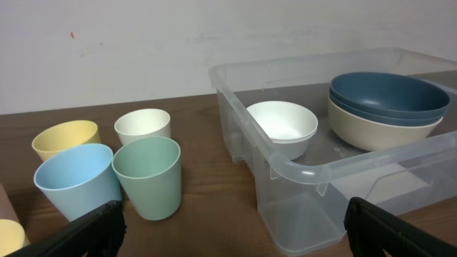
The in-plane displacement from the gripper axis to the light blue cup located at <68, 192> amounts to 16.1 cm to the left and 8.6 cm down.
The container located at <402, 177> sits 21.8 cm from the camera.
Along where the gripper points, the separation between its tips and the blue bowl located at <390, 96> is 33.2 cm.
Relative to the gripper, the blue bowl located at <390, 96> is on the right.
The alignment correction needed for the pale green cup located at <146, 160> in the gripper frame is 11.0 cm to the left and 10.1 cm down.
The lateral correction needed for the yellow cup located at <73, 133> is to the left.
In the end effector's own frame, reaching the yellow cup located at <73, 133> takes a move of 22.8 cm to the left, 8.1 cm down and 22.8 cm forward.
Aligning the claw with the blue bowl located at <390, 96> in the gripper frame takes 29.3 cm to the right and 5.8 cm down.
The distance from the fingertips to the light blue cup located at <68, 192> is 21.2 cm.
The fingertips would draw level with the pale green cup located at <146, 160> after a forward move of 18.7 cm.
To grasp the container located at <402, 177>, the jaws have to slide right.
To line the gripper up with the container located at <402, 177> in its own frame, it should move 16.4 cm to the right and 6.5 cm down.
